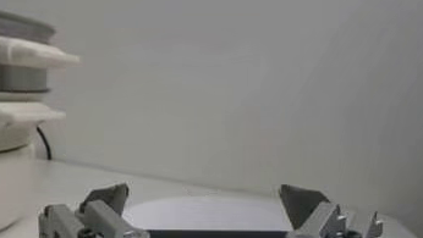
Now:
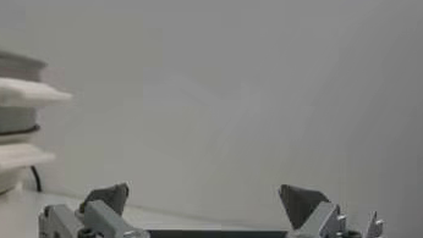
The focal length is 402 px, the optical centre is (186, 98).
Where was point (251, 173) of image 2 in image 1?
[252, 141]
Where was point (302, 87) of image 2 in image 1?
[302, 57]
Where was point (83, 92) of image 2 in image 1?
[91, 63]
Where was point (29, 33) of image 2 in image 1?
[38, 7]
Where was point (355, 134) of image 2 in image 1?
[353, 103]
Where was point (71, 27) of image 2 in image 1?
[78, 1]
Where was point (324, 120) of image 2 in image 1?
[323, 89]
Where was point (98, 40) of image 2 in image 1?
[104, 14]
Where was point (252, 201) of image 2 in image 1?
[253, 168]
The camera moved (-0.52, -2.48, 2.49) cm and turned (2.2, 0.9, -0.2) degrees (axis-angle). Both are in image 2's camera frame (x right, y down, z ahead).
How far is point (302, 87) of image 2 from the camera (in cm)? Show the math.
In image 1: (302, 57)
Lens distortion: small
Corrected for the turn = (302, 57) rotated by (-2.2, -0.9, 0.2) degrees = (295, 73)
Disparity in y = 73 - 87 = -14 px
Pixels from centre = 73 - 98 = -25 px
Depth = (focal length × move down - pixels from centre × move ahead) / disparity = (402 × (-2.48) - (-25) × 2.49) / (-14) = (-996.96 - (-62.25)) / (-14) = -934.71 / (-14) = 66.8 cm
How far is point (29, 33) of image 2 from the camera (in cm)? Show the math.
In image 1: (38, 7)
Lens distortion: small
Corrected for the turn = (38, 7) rotated by (-2.2, -0.9, 0.2) degrees = (32, 22)
Disparity in y = 22 - 33 = -11 px
Pixels from centre = 22 - 98 = -76 px
Depth = (focal length × move down - pixels from centre × move ahead) / disparity = (402 × (-2.48) - (-76) × 2.49) / (-11) = (-996.96 - (-189.24)) / (-11) = -807.72 / (-11) = 73.4 cm
